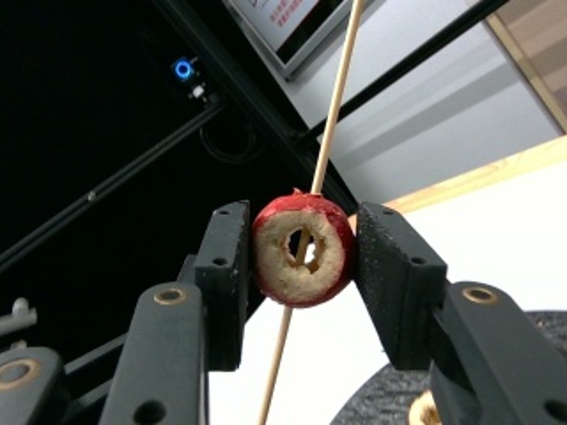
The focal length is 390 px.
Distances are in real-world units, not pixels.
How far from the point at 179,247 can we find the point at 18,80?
71.3cm

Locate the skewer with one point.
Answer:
[333,107]

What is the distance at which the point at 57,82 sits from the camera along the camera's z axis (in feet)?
3.963

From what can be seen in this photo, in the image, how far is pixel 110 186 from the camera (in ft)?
3.894

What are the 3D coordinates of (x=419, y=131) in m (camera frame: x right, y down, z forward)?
(0.527, -0.315, 1.513)

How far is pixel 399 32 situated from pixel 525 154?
1065 millimetres

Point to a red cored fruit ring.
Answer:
[289, 266]

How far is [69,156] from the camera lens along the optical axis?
1185 mm

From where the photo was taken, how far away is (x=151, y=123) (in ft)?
4.462

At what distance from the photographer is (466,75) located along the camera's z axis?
131.4 centimetres

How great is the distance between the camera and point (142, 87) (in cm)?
136.7

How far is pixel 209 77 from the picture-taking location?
1470 mm

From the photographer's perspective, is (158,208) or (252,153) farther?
(252,153)

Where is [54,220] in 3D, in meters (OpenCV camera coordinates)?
(-0.655, 0.023, 1.075)

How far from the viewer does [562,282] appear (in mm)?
234

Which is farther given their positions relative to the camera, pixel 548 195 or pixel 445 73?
pixel 445 73

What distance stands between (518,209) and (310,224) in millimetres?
288

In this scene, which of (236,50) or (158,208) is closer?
(158,208)

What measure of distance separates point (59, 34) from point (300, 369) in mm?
1371
